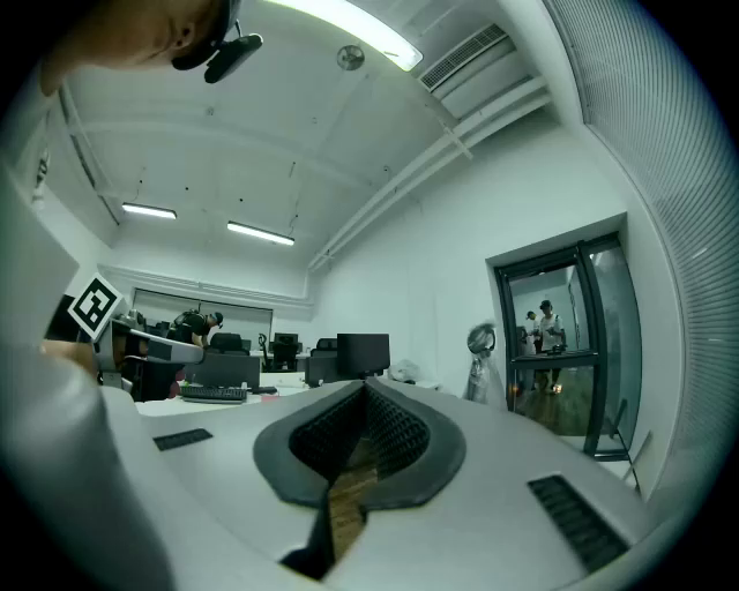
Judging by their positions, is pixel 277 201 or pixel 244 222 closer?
pixel 277 201

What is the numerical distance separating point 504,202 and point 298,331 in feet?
15.07

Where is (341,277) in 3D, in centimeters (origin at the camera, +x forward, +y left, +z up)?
(348.7, 51.7, 27.8)

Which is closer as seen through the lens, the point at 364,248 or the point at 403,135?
the point at 403,135

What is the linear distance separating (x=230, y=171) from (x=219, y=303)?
2.89m

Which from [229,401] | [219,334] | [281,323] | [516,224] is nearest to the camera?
[229,401]

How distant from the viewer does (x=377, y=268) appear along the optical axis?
2.57 m

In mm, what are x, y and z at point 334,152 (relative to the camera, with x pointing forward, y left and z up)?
(1915, 426, 1821)

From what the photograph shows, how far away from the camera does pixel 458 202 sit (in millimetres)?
1549

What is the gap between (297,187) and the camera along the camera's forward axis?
7.960 ft

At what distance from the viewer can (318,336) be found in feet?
13.23

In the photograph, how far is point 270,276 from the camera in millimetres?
3838

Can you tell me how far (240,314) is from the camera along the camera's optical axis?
11.847 feet

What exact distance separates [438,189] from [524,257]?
47.76 inches

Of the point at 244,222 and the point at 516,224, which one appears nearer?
the point at 516,224

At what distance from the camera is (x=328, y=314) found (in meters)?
3.69

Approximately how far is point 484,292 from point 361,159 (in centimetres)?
218.3

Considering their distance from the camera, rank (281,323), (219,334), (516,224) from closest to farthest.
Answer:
(516,224)
(219,334)
(281,323)

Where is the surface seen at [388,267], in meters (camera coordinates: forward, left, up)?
(2.349, -0.298, 0.330)

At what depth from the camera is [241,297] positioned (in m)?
3.46

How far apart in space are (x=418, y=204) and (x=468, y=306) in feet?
4.63

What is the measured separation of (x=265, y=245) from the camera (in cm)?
380.1

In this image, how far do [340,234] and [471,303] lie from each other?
2246mm
